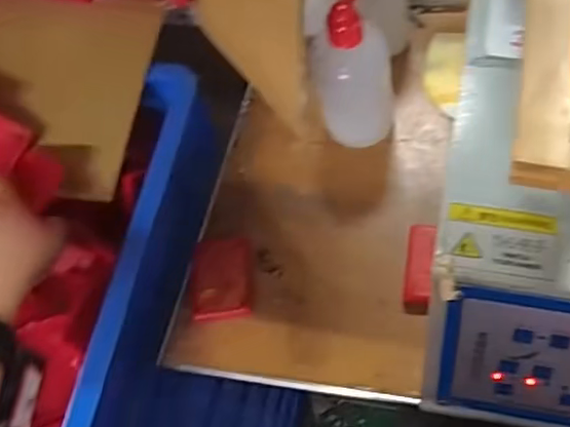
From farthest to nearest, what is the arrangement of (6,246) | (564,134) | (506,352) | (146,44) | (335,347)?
1. (146,44)
2. (335,347)
3. (6,246)
4. (506,352)
5. (564,134)

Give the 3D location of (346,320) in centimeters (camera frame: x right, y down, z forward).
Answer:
(6.4, 10.4, 59.6)

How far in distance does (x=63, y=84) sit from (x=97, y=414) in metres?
0.328

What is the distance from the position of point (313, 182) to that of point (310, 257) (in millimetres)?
85

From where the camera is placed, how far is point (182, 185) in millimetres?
640

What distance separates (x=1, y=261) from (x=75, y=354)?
110mm

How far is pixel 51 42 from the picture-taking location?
0.658 meters

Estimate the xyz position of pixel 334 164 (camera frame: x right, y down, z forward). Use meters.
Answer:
(0.058, -0.055, 0.663)

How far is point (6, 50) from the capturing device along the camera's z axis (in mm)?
649

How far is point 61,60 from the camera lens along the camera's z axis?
0.658 metres

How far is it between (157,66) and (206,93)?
3.92 inches

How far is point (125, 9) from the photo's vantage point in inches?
26.87

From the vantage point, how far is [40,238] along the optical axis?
55.2 cm

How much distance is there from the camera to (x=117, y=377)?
552 millimetres

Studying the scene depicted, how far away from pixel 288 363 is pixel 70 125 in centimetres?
32.1

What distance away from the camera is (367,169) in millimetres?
658

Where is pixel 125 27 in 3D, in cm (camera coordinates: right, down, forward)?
(-16.7, -20.5, 68.0)

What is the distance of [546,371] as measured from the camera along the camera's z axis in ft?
1.436

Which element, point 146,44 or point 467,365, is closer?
point 467,365

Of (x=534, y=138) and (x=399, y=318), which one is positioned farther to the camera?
(x=399, y=318)

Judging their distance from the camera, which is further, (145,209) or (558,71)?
(145,209)

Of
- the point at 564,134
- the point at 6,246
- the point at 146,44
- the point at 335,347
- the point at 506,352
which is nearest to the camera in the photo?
the point at 564,134

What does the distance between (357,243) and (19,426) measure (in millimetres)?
321
